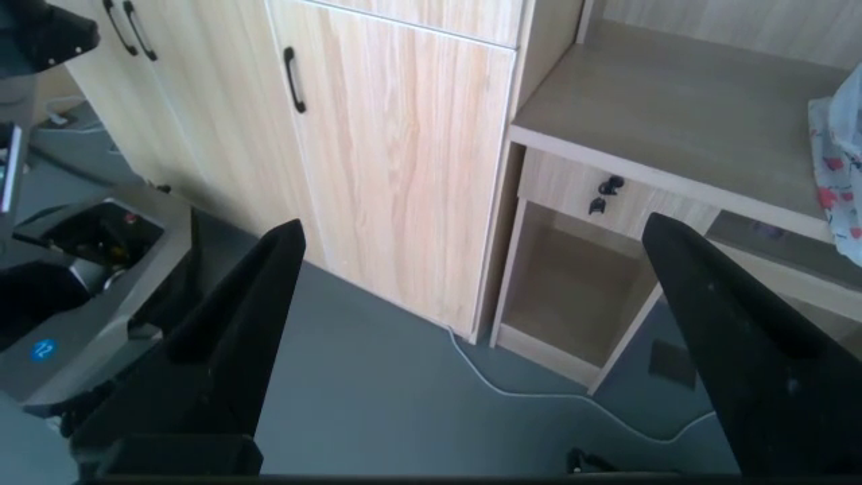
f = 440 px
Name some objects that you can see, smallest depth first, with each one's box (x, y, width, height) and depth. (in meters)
- wooden desk: [492, 20, 370, 373], 0.673 m
- wooden cabinet: [269, 0, 246, 335], 0.756 m
- wooden cabinet: [135, 0, 192, 268], 0.866 m
- wooden cabinet: [51, 0, 156, 205], 1.066 m
- wooden cabinet: [492, 198, 169, 195], 1.135 m

